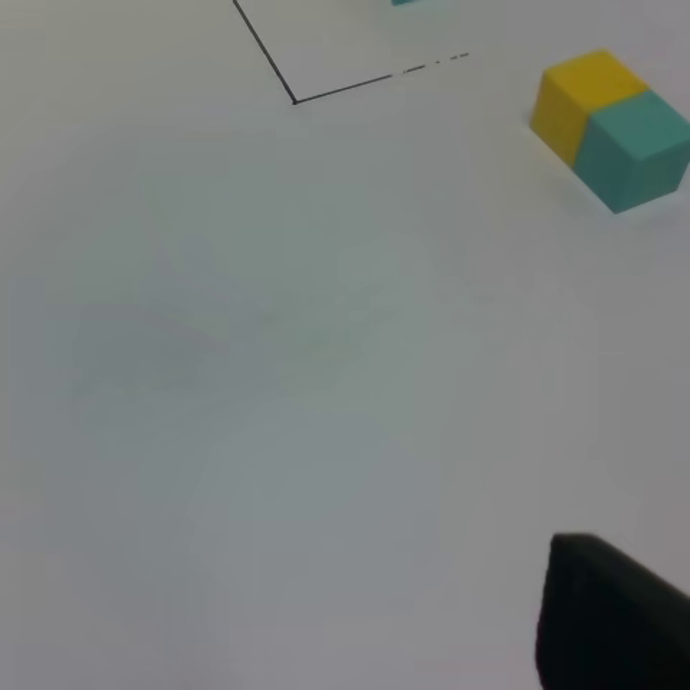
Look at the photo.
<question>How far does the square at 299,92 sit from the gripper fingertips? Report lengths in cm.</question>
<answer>42.7 cm.</answer>
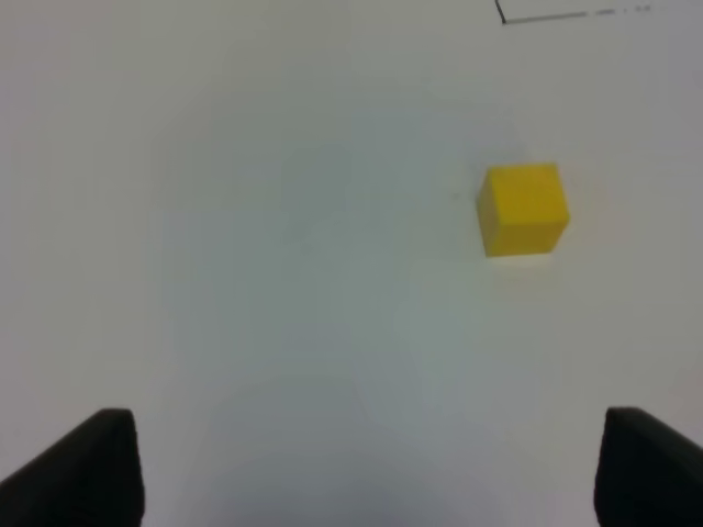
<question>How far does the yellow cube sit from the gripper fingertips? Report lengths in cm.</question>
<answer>25.3 cm.</answer>
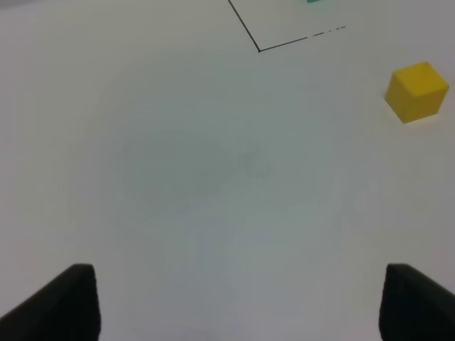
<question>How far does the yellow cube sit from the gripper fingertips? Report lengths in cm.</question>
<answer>35.5 cm.</answer>
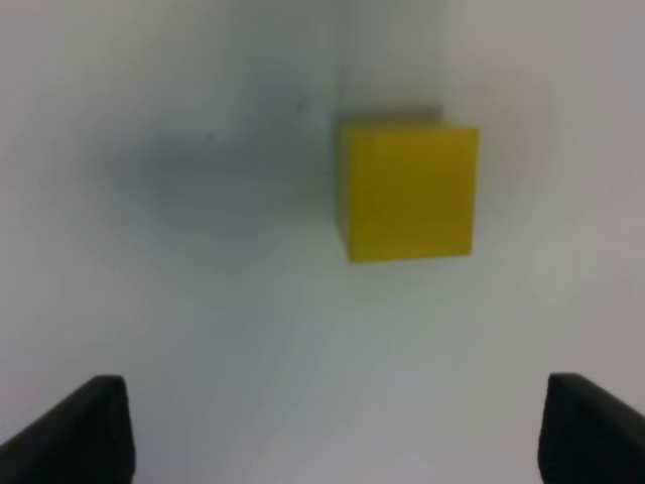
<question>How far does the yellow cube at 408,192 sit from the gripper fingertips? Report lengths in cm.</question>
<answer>8.2 cm.</answer>
